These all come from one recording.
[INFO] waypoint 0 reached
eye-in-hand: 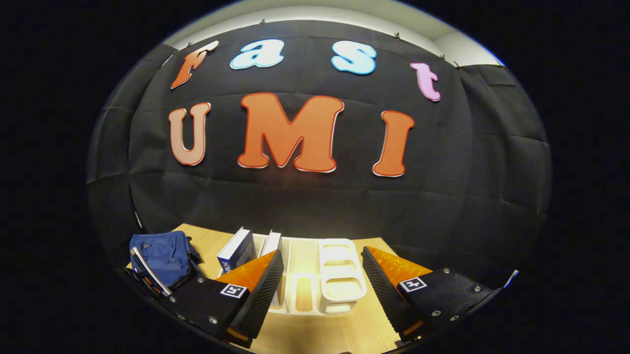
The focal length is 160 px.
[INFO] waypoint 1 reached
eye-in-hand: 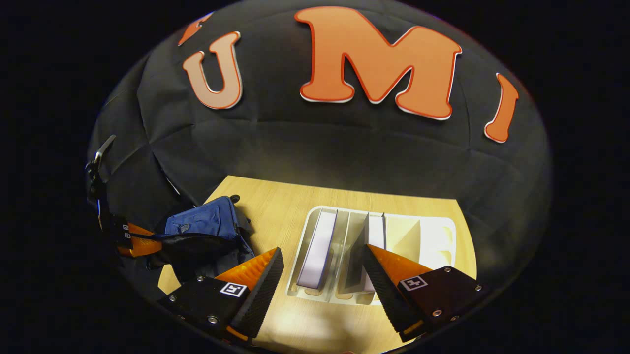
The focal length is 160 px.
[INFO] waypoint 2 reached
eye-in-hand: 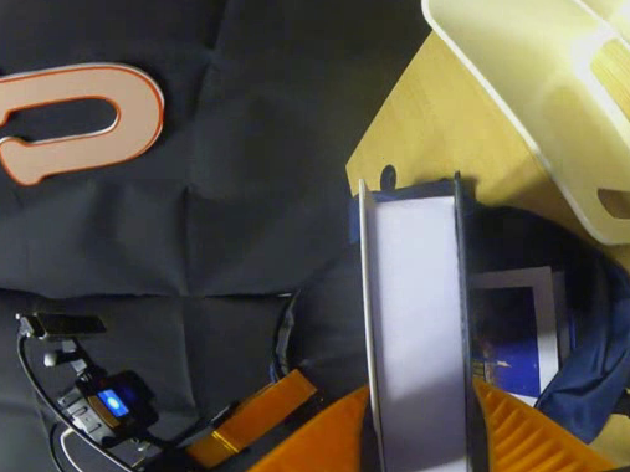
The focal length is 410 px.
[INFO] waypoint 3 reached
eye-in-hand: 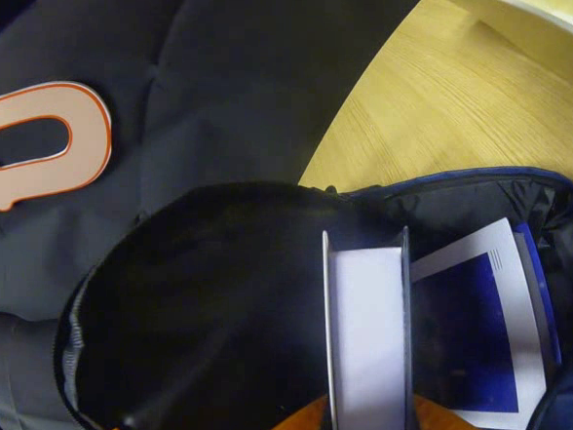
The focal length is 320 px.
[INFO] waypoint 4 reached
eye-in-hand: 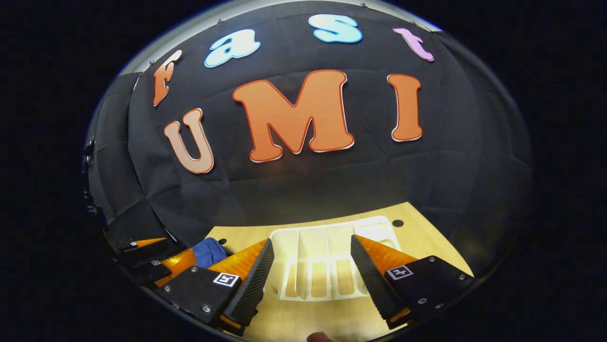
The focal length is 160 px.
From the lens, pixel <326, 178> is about 56 centimeters away.
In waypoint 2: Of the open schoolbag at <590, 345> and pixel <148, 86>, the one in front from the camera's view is the open schoolbag at <590, 345>.
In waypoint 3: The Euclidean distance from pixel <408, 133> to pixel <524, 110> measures 15 centimeters.
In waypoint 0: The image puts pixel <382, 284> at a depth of 8 centimeters.
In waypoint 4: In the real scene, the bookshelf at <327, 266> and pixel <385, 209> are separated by 42 centimeters, point to point.
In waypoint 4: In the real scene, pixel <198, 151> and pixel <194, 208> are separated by 35 centimeters, point to point.
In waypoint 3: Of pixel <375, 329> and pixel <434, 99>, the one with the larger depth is pixel <434, 99>.
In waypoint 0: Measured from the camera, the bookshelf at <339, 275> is 31 centimeters away.
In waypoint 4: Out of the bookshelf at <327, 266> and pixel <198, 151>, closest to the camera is the bookshelf at <327, 266>.
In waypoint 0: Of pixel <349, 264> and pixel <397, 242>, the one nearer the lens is pixel <349, 264>.
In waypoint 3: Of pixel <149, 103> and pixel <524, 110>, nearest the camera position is pixel <524, 110>.
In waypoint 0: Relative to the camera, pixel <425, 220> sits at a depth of 68 centimeters.
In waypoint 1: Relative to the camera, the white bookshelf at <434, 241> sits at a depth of 25 centimeters.
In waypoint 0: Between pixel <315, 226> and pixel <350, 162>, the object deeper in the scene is pixel <315, 226>.
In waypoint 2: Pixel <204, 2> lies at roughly 37 centimeters from the camera.
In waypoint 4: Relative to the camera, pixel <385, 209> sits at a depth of 66 centimeters.
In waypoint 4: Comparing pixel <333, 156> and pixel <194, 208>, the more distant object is pixel <194, 208>.
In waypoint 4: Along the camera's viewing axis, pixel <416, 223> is 50 centimeters out.
